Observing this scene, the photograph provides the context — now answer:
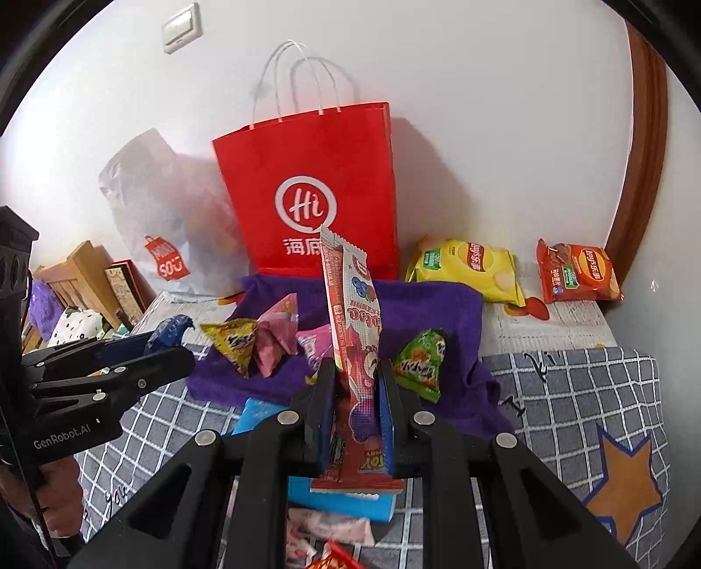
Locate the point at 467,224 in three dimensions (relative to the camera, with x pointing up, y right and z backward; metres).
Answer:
(0.127, 0.190, -0.423)

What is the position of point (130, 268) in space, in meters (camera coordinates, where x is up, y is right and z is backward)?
(0.092, -0.712, -0.625)

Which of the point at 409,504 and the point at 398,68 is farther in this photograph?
the point at 398,68

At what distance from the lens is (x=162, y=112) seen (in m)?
0.32

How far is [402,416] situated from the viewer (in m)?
0.08

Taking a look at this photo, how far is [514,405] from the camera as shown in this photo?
250 mm

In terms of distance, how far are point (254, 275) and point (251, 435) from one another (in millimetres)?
387

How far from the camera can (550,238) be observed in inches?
15.87

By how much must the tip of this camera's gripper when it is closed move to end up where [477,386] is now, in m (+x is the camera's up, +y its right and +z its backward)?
(-0.054, 0.122, -0.117)

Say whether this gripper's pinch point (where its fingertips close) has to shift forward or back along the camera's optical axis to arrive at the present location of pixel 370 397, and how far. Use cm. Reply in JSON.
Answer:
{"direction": "back", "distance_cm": 3.0}

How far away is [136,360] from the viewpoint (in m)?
0.10

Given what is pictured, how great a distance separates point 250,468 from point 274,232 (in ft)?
1.18

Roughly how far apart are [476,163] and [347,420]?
1.335 feet

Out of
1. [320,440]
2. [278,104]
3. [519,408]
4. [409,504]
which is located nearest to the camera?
[320,440]

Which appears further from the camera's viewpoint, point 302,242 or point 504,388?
point 302,242

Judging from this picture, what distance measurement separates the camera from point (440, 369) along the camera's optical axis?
27.2 centimetres

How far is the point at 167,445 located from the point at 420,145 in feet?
1.79

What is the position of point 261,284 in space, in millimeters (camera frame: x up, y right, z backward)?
(22, -154, -416)

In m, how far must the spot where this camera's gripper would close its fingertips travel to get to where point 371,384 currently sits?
0.03

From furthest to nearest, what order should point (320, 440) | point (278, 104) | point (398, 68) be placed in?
1. point (278, 104)
2. point (398, 68)
3. point (320, 440)

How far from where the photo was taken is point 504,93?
262 millimetres

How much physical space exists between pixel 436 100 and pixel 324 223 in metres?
0.24

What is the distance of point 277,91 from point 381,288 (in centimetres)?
34.7

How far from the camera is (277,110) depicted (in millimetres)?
329

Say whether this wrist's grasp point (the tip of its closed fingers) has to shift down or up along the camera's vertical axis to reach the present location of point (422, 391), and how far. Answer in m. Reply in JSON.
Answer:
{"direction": "down", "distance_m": 0.064}

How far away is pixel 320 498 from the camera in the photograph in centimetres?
16.7

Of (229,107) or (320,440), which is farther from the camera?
(229,107)
